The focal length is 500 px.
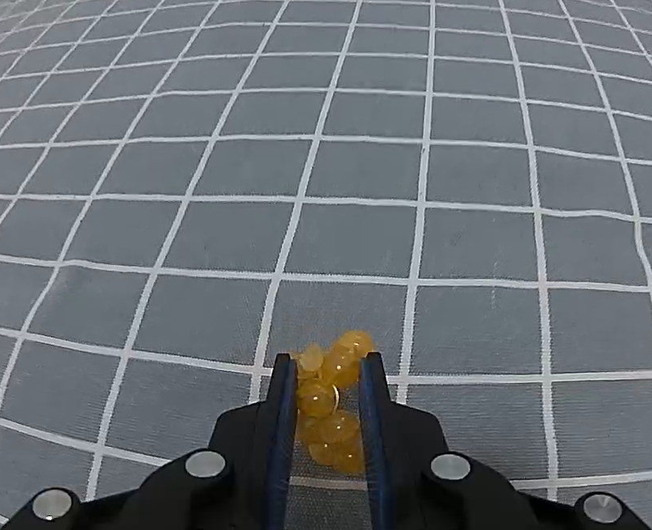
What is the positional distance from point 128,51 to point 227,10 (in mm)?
74

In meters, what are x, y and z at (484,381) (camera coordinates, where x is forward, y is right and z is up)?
(0.158, 0.053, -0.039)

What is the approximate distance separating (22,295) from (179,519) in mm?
164

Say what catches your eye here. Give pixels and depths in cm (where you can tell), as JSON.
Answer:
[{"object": "bunched yellow bead bracelet", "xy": [332, 401]}, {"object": "bedspread", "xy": [319, 86], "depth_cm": 24.7}]

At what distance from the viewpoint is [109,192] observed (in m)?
0.215

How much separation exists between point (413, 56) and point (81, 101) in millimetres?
196

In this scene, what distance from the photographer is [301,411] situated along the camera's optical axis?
0.121 metres

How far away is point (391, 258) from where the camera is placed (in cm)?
18.6

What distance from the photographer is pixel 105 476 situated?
5.76 inches

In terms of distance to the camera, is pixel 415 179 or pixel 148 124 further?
pixel 148 124

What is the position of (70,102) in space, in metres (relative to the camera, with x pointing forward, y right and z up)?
(0.261, -0.155, 0.097)

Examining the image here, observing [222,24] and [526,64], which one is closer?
[526,64]

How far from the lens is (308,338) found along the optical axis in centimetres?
17.0

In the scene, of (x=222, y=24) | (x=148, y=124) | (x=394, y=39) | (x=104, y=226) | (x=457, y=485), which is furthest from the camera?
(x=222, y=24)

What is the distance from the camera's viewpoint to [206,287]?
18.4 cm

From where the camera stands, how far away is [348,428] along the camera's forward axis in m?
0.121

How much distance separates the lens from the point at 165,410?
0.159 metres

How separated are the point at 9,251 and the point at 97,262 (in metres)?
0.053
